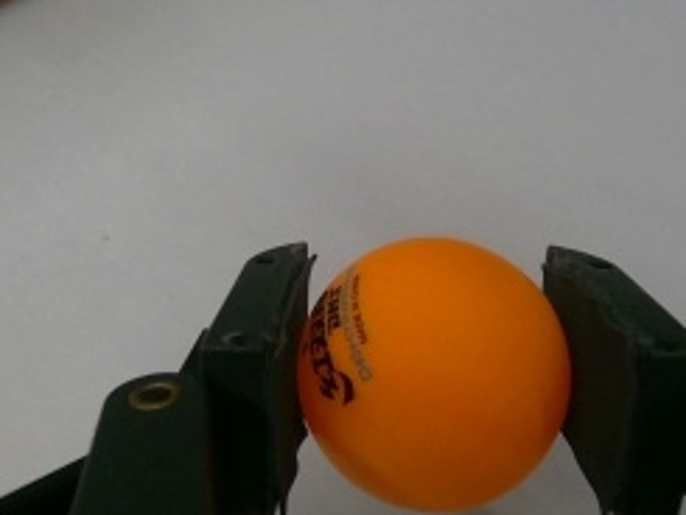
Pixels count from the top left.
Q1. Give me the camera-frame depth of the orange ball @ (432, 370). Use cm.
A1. 7.0 centimeters

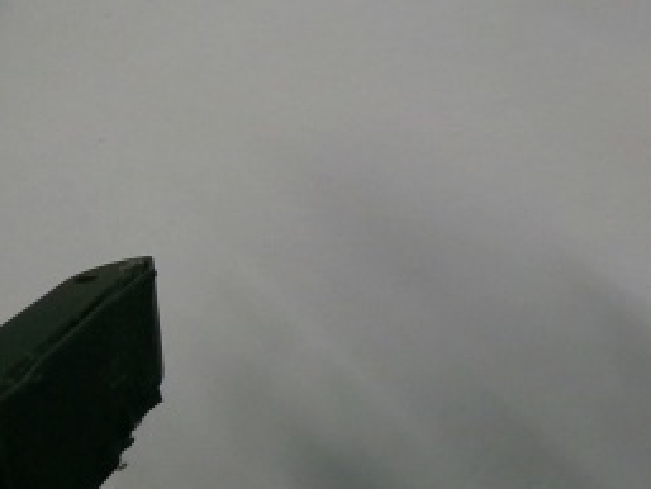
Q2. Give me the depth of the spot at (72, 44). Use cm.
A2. 22.5 centimeters

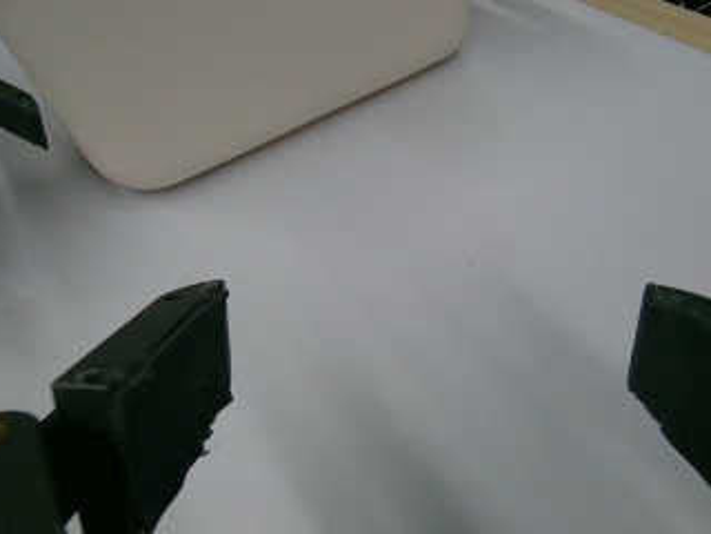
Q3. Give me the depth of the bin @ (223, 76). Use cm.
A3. 23.1 centimeters

